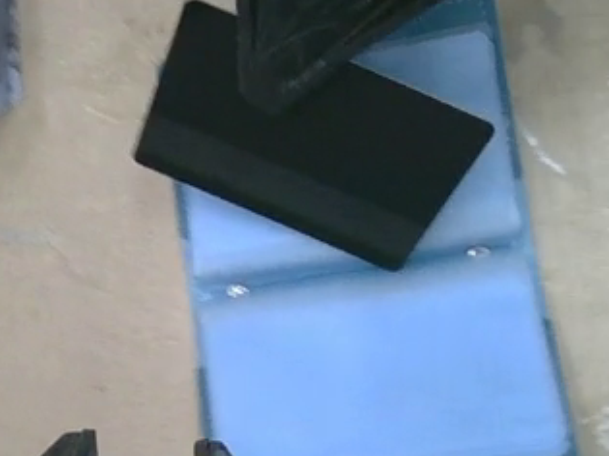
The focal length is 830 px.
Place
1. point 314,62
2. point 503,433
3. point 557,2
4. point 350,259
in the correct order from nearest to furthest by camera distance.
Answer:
point 314,62 < point 503,433 < point 350,259 < point 557,2

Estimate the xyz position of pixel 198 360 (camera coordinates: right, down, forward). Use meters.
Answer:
(-0.034, 0.042, 0.260)

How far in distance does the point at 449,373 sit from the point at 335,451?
3.9 cm

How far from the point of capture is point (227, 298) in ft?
0.833

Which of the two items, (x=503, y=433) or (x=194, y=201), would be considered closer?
(x=503, y=433)

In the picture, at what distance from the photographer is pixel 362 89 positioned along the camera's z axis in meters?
0.223

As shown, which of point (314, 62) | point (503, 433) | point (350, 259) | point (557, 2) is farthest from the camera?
point (557, 2)

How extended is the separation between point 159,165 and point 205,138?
17mm

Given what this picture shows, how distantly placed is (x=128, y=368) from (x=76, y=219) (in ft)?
0.176

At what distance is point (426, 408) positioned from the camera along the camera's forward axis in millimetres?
233

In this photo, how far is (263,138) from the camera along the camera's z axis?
22.8 cm

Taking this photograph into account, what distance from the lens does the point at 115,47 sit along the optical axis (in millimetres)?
286

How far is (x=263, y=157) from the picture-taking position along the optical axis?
230 mm

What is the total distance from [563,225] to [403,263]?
2.15 inches

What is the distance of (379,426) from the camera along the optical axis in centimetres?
23.2

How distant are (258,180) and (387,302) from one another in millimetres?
53

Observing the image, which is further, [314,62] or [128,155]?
[128,155]

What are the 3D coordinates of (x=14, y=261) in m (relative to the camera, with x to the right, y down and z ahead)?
(-0.100, 0.011, 0.275)

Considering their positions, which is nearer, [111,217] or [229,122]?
[229,122]

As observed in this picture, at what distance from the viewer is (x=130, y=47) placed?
11.23 inches

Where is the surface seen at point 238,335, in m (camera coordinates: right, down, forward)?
(-0.020, 0.032, 0.249)

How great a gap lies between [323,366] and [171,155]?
0.244 feet

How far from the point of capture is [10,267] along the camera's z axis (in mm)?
274
